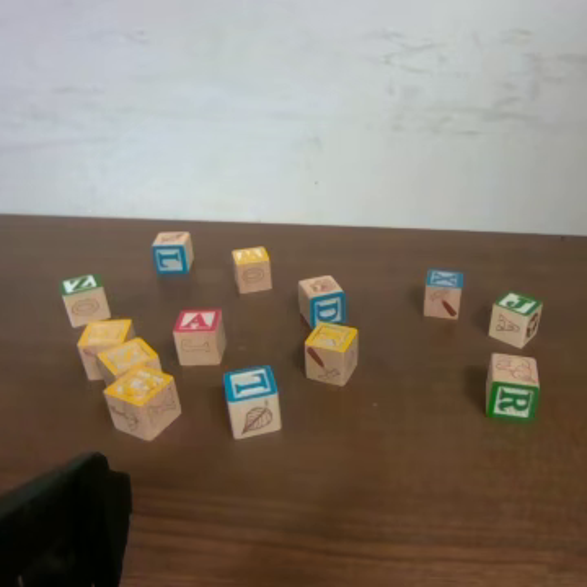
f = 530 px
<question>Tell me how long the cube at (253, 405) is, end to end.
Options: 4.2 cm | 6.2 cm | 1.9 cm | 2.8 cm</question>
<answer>4.2 cm</answer>
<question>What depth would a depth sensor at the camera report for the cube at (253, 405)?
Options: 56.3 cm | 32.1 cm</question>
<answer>32.1 cm</answer>
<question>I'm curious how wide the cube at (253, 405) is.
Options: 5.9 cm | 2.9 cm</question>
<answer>2.9 cm</answer>
